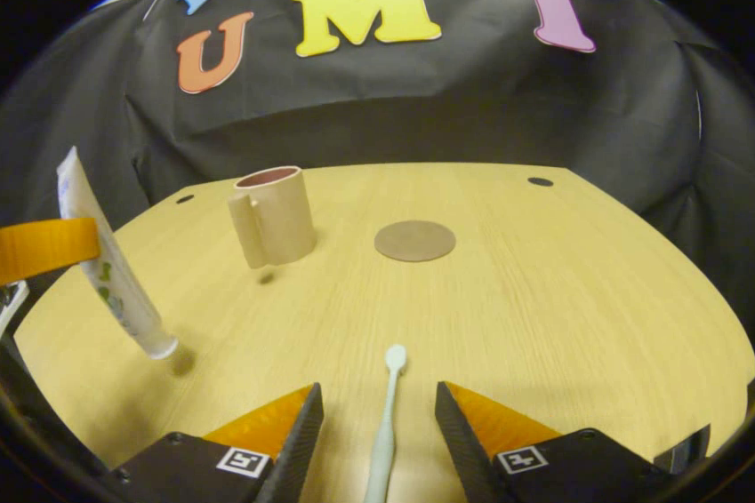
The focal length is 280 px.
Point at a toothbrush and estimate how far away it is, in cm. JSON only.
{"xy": [397, 365], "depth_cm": 18.1}
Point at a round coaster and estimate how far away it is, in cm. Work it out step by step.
Pixel: (416, 241)
Endpoints: (374, 241), (455, 241)
Apparent size = 455 − 374 = 81 px
Actual size ≈ 9.9 cm
Distance from the camera = focal length × actual size ÷ apparent size = 280 × 9.9 ÷ 81 = 34.2 cm
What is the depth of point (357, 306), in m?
0.254
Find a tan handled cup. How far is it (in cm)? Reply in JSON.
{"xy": [269, 210], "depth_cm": 27.9}
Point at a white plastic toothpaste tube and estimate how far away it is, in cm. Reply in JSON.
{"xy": [151, 339], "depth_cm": 15.4}
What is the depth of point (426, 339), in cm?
21.4
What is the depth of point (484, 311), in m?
0.232
